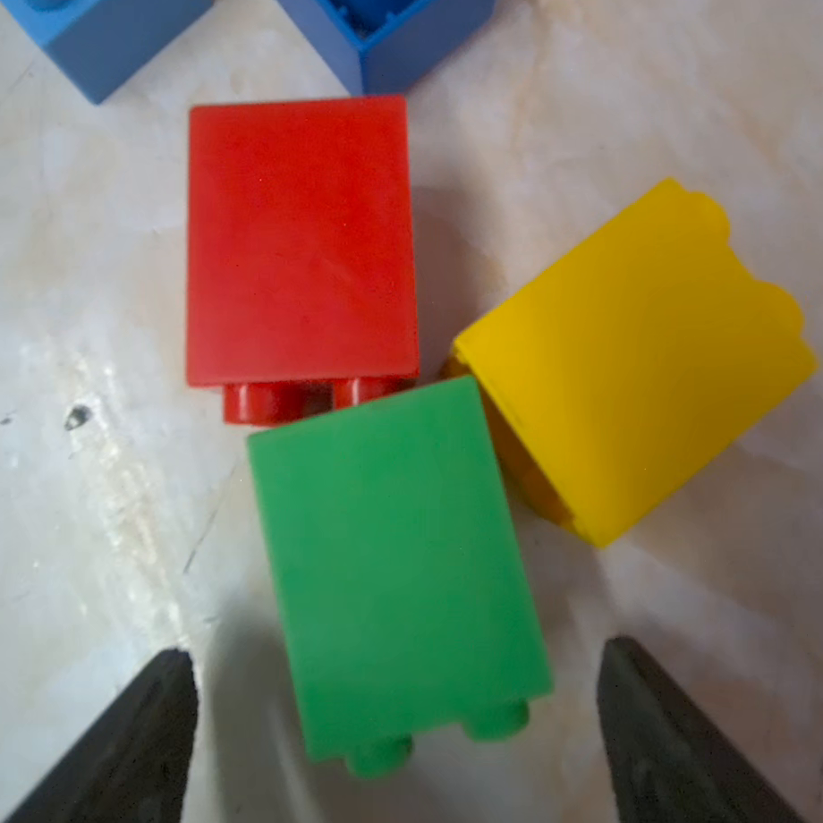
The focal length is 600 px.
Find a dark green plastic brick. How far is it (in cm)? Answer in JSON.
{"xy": [403, 595], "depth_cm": 7.6}
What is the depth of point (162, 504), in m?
0.110
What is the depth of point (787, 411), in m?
0.111
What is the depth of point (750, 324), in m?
0.082
